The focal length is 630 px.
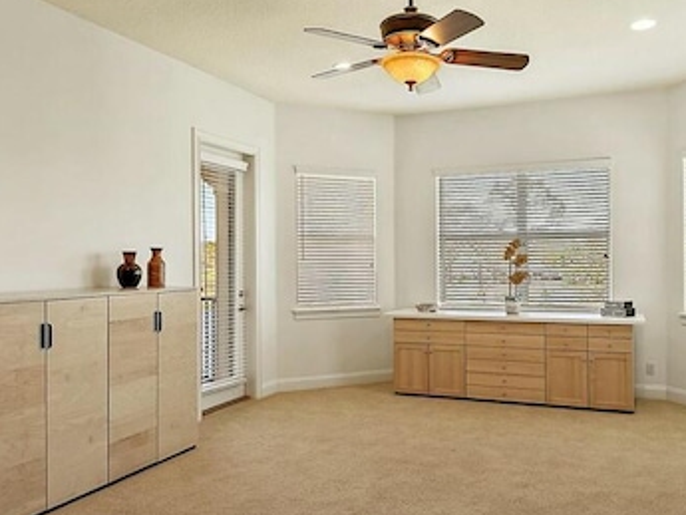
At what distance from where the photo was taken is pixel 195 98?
5477 mm

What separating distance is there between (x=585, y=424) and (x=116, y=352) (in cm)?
354

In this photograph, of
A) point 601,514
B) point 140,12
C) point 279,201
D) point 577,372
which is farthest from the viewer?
point 279,201

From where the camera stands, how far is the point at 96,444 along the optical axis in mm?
3858

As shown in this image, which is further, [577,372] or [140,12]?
[577,372]

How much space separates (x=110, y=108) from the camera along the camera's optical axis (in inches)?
183

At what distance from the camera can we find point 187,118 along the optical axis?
539 centimetres

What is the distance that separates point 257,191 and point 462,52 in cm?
327

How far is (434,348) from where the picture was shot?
6073 millimetres

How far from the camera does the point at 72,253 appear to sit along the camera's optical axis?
4340 mm

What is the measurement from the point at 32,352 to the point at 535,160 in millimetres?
4778

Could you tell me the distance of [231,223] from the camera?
6125 mm

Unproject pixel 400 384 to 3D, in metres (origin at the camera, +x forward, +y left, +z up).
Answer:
(6.21, -0.59, -1.27)

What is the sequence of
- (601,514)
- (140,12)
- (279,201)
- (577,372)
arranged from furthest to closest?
(279,201) > (577,372) > (140,12) > (601,514)

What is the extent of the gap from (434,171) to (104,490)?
4.43 metres

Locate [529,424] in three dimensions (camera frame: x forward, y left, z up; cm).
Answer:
(498, -153, -137)

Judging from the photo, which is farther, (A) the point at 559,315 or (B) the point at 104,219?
(A) the point at 559,315

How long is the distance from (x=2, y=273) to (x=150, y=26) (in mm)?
1893

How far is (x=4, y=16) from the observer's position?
390 centimetres

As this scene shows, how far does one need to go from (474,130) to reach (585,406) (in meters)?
3.04

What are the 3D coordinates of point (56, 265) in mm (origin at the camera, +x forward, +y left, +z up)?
(4222, 1793, -55)

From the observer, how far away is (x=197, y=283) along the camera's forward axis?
5.50 m

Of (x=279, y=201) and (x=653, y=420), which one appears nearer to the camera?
(x=653, y=420)
